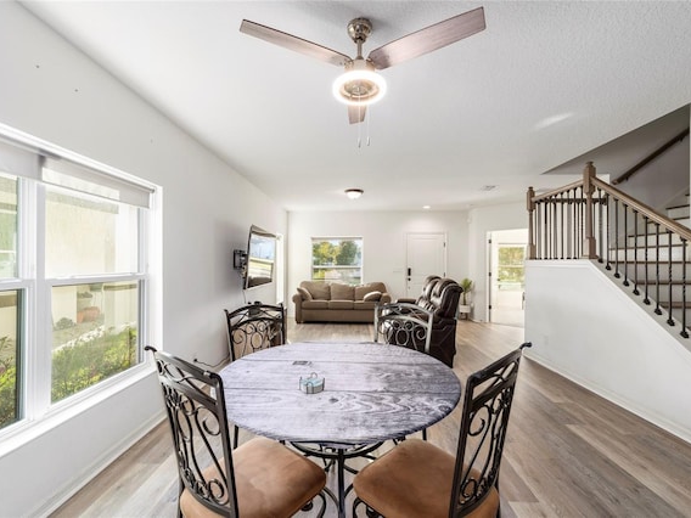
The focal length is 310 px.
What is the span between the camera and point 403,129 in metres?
2.84

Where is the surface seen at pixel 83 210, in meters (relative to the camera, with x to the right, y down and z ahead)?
(-1.77, -0.33, 2.06)

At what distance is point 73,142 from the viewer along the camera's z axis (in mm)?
1776

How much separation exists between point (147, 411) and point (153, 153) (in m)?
2.06

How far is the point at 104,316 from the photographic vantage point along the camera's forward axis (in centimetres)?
226

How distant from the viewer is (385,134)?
295 cm

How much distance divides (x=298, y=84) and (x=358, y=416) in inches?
81.9

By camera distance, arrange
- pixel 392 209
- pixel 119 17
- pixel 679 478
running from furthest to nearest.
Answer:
pixel 392 209 > pixel 679 478 > pixel 119 17

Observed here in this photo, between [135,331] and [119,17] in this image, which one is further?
[135,331]

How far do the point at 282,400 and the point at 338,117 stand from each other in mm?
2239

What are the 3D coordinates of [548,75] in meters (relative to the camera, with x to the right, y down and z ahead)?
(1.35, -1.22, 2.03)

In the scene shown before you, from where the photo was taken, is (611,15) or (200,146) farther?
(200,146)

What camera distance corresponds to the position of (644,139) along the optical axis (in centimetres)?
383

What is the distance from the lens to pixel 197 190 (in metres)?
3.17

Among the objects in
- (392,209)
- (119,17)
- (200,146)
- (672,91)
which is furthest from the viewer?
(392,209)

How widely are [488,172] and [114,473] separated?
4.87m

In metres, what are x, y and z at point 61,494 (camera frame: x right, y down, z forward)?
(-1.58, 1.31, 1.69)

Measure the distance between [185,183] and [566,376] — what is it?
465cm

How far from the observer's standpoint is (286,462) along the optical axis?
51.7 inches

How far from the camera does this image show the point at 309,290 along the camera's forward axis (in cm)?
719

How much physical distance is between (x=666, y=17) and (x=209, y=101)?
9.09 ft

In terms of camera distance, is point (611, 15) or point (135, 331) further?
point (135, 331)

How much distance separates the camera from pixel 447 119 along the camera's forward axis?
8.70 feet
